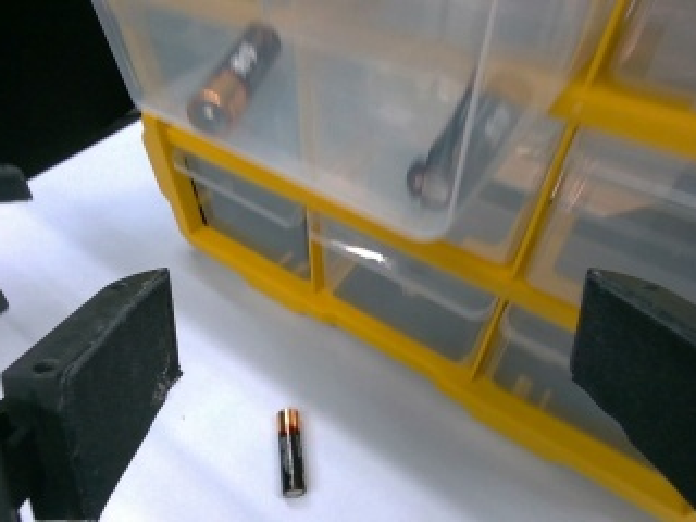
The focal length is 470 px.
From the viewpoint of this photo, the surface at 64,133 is 1.224 m away.
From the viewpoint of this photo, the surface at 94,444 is 0.066 m away.
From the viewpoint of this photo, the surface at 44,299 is 0.367 m away.
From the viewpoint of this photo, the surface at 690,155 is 0.149 m away.
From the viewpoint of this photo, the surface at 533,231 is 0.201 m away.
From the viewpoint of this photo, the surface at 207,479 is 0.276 m away.
